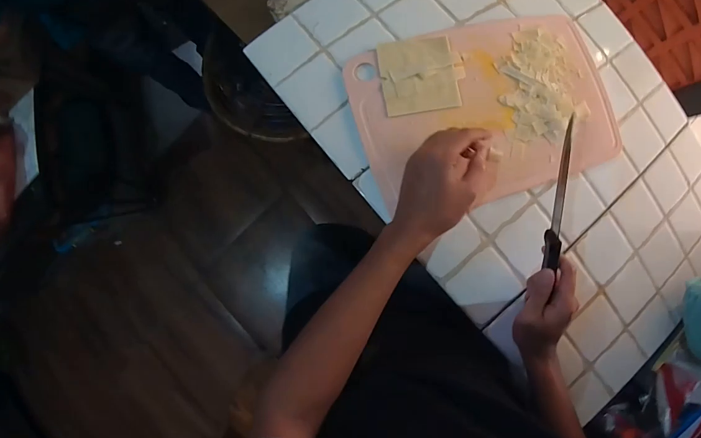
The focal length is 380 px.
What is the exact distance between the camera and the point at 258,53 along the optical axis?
487 mm

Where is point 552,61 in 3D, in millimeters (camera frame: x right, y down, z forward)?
(264, -226, 444)

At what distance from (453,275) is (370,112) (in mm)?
230

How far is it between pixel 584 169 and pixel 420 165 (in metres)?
0.242

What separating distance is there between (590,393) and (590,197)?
29.8cm

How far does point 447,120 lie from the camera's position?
1.497 feet

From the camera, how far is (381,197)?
467mm

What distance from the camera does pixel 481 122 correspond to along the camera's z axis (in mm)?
453

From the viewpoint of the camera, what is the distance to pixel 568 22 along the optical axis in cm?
44.9

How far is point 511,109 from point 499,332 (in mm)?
294

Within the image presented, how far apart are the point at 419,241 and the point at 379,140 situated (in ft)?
0.473

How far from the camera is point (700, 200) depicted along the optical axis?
1.421 feet

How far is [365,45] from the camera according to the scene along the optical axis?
18.56 inches

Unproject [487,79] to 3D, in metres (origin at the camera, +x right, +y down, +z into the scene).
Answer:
(0.169, -0.185, 0.453)

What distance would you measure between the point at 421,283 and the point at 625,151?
356mm

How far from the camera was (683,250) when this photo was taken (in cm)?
43.5

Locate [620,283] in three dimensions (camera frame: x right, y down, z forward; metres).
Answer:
(0.383, 0.091, 0.445)

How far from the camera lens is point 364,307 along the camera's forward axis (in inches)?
14.68
